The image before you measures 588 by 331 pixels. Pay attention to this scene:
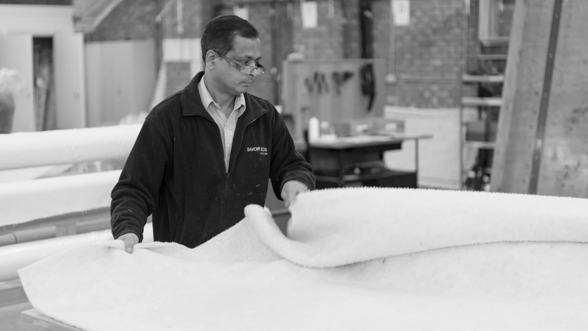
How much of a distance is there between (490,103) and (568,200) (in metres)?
6.18

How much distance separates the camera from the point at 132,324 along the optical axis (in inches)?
58.2

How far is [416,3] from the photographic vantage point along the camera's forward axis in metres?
8.92

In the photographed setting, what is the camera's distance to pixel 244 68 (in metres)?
2.05

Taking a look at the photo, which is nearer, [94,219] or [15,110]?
[94,219]

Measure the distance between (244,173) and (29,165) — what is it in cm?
135

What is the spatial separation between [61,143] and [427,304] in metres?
2.12

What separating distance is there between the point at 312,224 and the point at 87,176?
1.84 m

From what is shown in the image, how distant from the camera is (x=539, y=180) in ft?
12.8

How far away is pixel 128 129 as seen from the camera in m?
3.37

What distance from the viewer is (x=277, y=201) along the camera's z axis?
398 centimetres

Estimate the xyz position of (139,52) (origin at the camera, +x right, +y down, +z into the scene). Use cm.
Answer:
(-231, -170, 1055)

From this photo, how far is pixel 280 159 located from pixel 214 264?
52 cm

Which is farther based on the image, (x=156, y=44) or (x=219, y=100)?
(x=156, y=44)

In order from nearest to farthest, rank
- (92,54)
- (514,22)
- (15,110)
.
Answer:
1. (514,22)
2. (15,110)
3. (92,54)

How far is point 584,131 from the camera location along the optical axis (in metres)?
3.70

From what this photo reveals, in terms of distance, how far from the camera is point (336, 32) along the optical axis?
9805mm

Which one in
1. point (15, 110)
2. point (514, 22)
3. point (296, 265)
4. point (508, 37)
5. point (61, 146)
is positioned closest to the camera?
point (296, 265)

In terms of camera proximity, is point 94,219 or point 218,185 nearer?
point 218,185

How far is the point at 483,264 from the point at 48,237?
8.07ft

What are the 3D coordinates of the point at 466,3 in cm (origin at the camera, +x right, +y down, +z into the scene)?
(204, -192, 830)

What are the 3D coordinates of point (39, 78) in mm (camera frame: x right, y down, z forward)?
(-3085, -1052, 8500)

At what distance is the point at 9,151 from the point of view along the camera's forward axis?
116 inches
